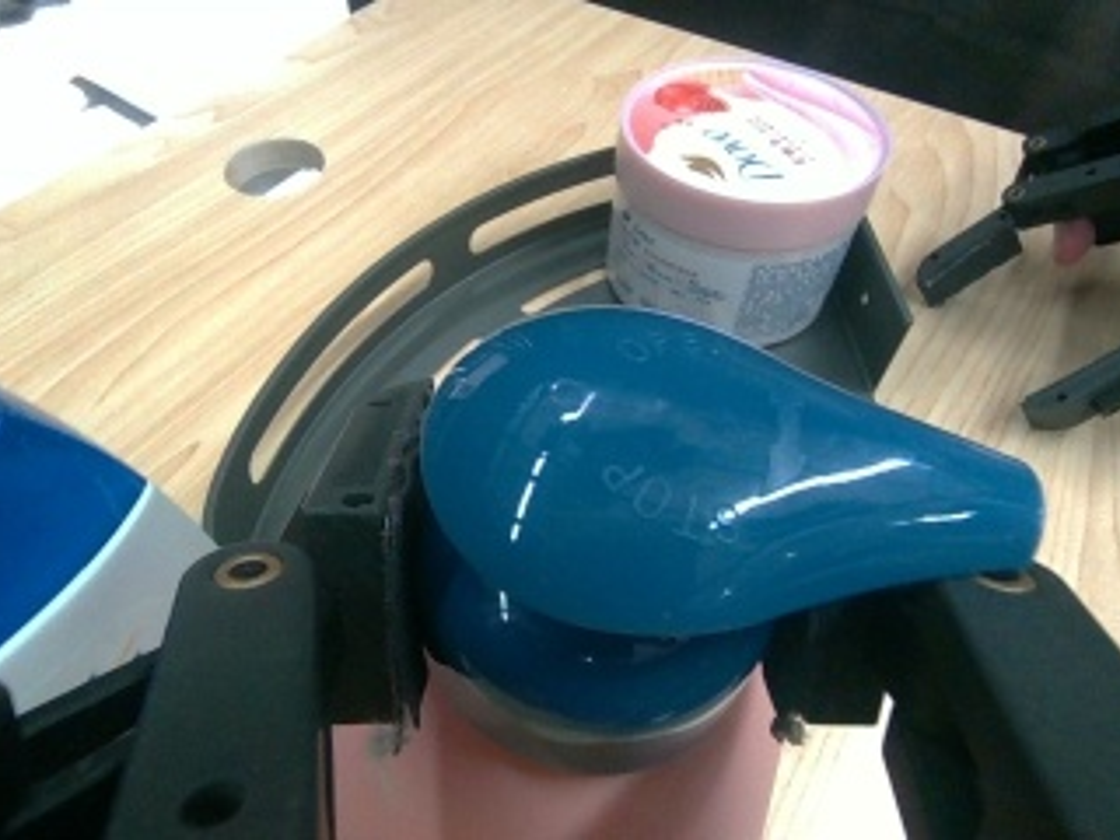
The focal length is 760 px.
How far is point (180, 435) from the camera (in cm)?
27.8
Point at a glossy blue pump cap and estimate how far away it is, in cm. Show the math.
Location: (673, 491)
Endpoints: (433, 407), (941, 576)
Size in pixels = √((941 − 433)² + (576 − 407)²) = 535 px
Actual size ≈ 5.2 cm
Depth = focal length × actual size ÷ size in pixels = 760 × 5.2 ÷ 535 = 7.4 cm
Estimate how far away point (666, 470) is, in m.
0.072
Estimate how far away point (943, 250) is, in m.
0.303
